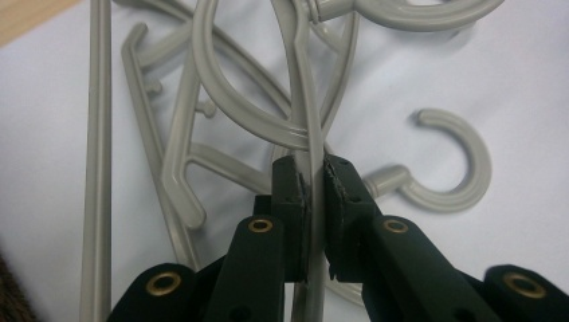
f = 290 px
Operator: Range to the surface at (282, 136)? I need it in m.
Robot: about 0.095 m
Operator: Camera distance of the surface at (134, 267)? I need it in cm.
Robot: about 16.6 cm
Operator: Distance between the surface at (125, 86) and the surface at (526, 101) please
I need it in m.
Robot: about 0.280 m
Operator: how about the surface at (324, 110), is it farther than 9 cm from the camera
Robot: yes
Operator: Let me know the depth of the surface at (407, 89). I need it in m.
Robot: about 0.202 m
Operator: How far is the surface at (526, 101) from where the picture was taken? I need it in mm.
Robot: about 196 mm
